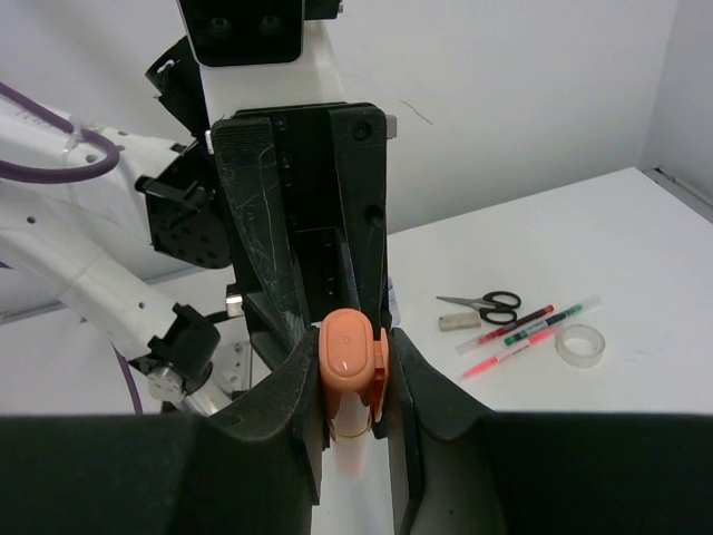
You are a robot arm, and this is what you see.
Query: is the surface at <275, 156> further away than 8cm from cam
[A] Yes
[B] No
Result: [A] Yes
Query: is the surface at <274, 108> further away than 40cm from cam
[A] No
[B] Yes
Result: [A] No
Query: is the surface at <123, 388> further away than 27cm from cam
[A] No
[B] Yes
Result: [B] Yes
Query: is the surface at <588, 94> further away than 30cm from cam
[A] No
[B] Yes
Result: [B] Yes
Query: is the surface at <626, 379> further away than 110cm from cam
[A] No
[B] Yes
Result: [A] No
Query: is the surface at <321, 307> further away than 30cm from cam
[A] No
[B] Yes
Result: [A] No
